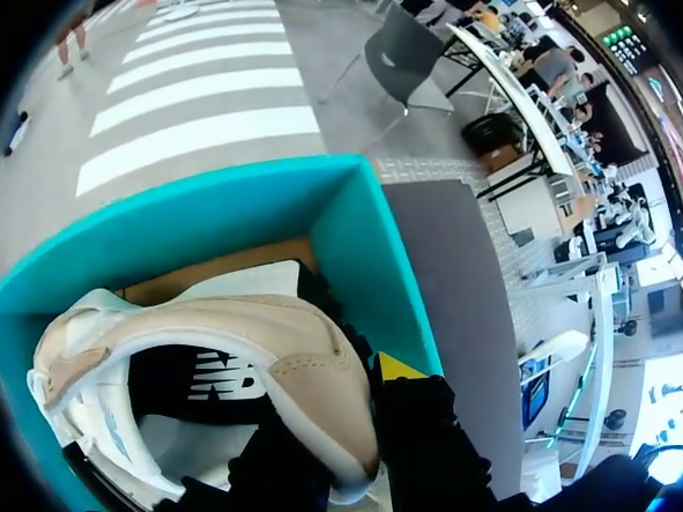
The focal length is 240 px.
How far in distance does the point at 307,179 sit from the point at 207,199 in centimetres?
5.8

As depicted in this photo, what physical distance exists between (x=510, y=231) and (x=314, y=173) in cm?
207.5

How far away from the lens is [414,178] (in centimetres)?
140.4

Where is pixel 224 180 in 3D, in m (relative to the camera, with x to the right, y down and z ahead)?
(-0.057, -0.036, 0.105)

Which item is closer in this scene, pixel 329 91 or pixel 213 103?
pixel 213 103

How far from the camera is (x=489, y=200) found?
5.407 feet

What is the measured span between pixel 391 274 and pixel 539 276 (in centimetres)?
186.8

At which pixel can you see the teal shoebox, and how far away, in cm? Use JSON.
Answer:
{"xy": [356, 236], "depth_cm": 15.7}

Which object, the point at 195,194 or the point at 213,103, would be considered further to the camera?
the point at 213,103

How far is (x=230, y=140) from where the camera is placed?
1054 millimetres

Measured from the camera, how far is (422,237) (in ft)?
1.057

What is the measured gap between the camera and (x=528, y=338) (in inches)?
59.57

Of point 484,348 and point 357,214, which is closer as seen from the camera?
point 357,214

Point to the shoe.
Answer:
(207, 328)

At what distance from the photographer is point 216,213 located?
132 millimetres

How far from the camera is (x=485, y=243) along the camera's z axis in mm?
371

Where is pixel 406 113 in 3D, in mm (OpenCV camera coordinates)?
(285, -661, 960)

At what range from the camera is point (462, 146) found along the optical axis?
5.636 feet

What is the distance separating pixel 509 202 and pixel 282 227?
1985 mm
